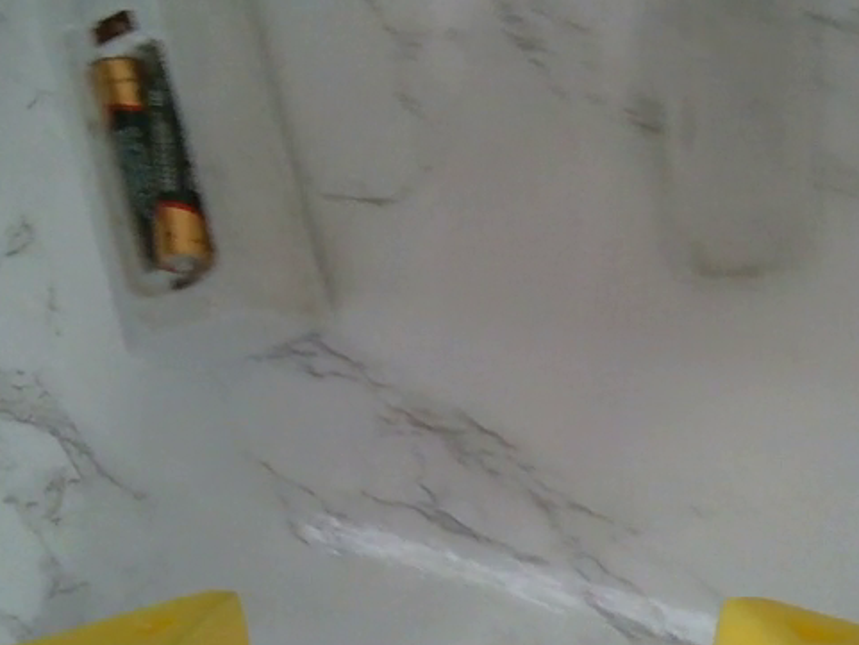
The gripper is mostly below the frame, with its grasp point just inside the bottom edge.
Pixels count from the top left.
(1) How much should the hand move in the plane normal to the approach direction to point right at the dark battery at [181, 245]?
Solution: 0.06 m to the left and 0.03 m up
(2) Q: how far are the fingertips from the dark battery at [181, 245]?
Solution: 0.10 m
